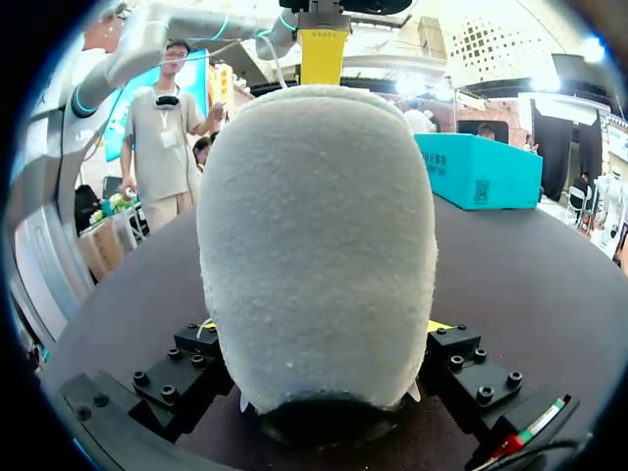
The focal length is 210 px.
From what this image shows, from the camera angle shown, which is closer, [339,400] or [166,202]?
[339,400]

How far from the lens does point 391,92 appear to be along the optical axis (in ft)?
14.429

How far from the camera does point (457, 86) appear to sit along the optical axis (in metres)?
3.604

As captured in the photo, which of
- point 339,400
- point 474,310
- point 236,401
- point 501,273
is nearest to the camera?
point 339,400

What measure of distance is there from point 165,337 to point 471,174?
464 mm

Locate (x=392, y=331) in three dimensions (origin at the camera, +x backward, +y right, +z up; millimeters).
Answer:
(-45, 15, -22)

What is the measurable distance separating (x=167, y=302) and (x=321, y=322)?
0.198 m

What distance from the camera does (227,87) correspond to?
3.419 metres

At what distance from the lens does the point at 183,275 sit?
0.195 m

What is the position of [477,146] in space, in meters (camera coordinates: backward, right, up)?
(-0.260, 0.257, 0.164)

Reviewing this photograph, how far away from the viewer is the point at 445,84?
3.757 metres

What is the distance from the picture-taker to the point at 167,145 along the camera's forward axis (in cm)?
72.0

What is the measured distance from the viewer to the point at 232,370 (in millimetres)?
51

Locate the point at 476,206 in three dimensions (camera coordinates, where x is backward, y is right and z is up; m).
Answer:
(-0.312, 0.278, 0.066)

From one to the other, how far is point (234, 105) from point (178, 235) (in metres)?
5.399

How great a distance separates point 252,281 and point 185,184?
119.1 centimetres

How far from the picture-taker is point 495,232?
0.777 ft

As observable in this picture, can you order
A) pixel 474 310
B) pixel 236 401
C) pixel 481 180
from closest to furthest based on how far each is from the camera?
pixel 236 401, pixel 474 310, pixel 481 180

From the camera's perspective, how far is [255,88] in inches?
190.30

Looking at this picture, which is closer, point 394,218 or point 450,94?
point 394,218

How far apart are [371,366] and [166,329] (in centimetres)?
17.3

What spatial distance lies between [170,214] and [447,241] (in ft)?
3.677
